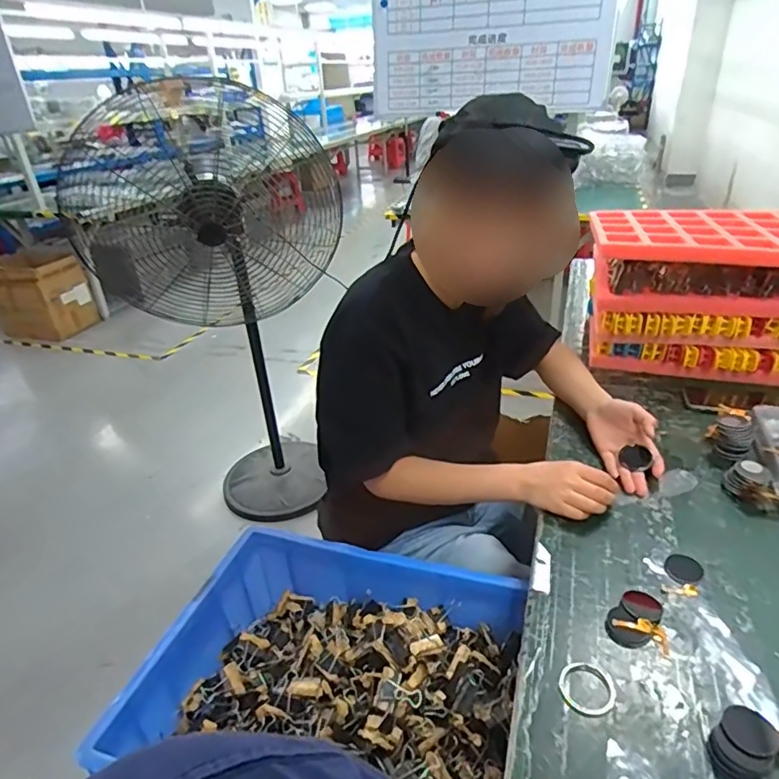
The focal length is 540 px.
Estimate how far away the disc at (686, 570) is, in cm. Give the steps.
Edge pixels: (663, 568), (703, 569)
Real size ≈ 4.7 cm
Apparent size = sqrt((703 - 663)^2 + (569 - 568)^2) = 40 px
Distance from the camera = focal length * real size / apparent size = 540 * 4.7 / 40 = 63.5 cm
